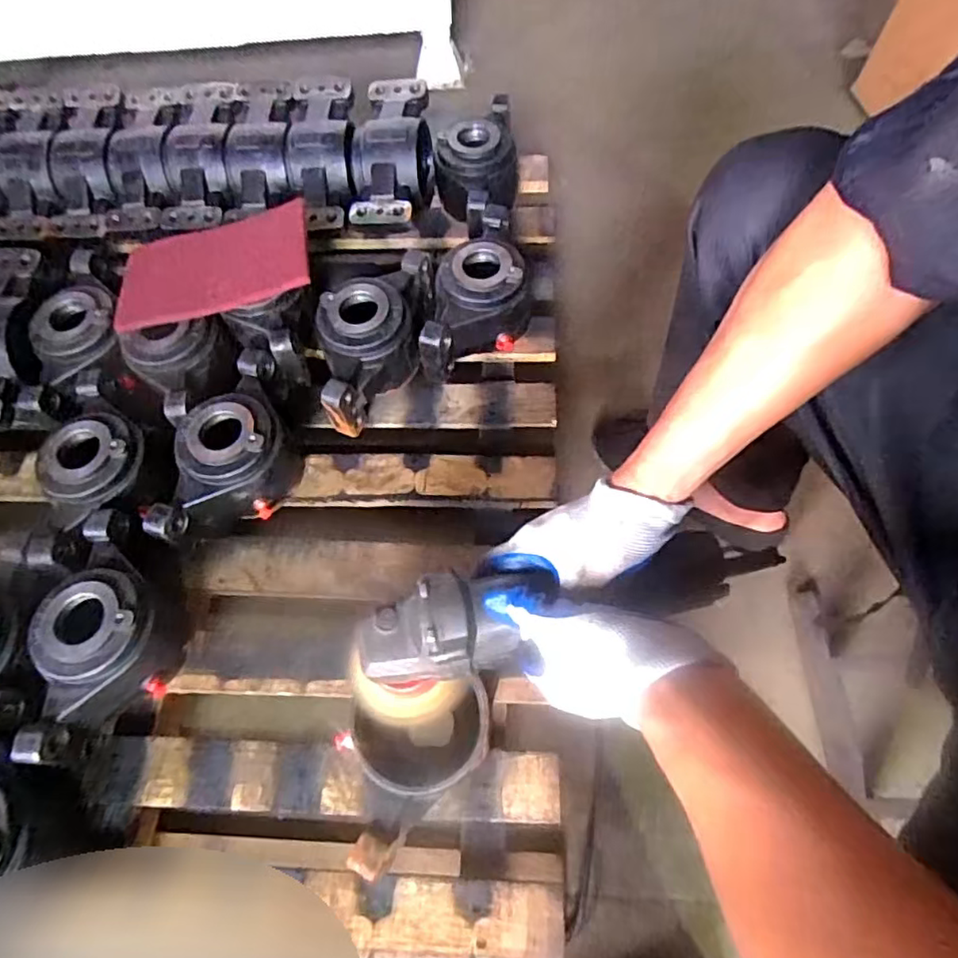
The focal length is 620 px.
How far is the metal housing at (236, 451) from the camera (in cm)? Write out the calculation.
Endpoints: (151, 514), (303, 458)
Real size ≈ 17.6 cm
Apparent size = √((303 - 151)² + (514 - 458)²) = 162 px
Depth = focal length · real size / apparent size = 620 · 17.6 / 162 = 67.4 cm
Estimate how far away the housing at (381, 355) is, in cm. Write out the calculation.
Endpoints: (423, 253), (346, 436)
Real size ≈ 23.7 cm
Apparent size = √((423 - 346)² + (436 - 253)²) = 199 px
Depth = focal length · real size / apparent size = 620 · 23.7 / 199 = 73.8 cm
